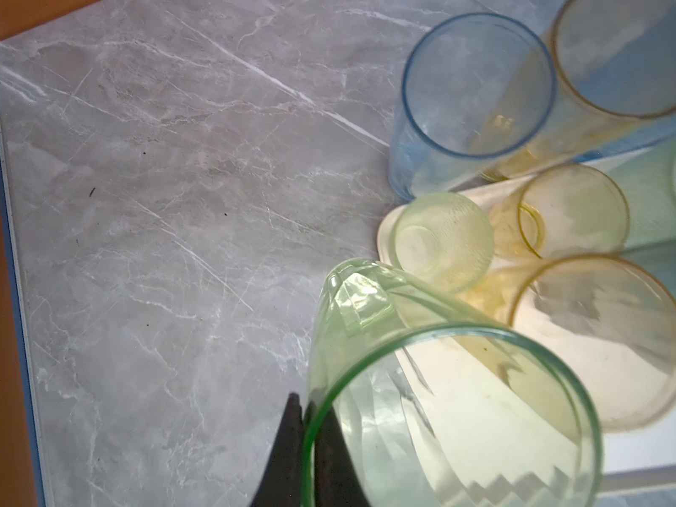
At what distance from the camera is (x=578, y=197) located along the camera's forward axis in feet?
0.81

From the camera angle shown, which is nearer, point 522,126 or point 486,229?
point 522,126

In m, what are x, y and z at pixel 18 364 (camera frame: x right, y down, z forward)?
(-0.426, 0.139, 0.339)

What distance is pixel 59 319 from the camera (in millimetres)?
307

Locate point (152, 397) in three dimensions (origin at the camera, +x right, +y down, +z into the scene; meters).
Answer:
(-0.207, 0.150, 0.299)

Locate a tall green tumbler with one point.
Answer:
(356,302)

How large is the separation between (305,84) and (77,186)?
0.30 m

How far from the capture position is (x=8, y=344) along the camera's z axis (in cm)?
33.4

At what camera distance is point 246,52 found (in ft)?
1.06

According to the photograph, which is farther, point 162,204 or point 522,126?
point 162,204

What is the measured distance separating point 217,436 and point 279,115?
33.7 cm

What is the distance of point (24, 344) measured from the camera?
34.9 cm

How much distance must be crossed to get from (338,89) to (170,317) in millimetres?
306

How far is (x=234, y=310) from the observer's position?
30.4cm

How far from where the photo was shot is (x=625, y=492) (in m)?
0.28

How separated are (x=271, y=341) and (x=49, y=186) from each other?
33.3 centimetres

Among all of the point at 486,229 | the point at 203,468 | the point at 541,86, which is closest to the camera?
the point at 541,86

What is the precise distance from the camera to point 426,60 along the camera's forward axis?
0.18 m
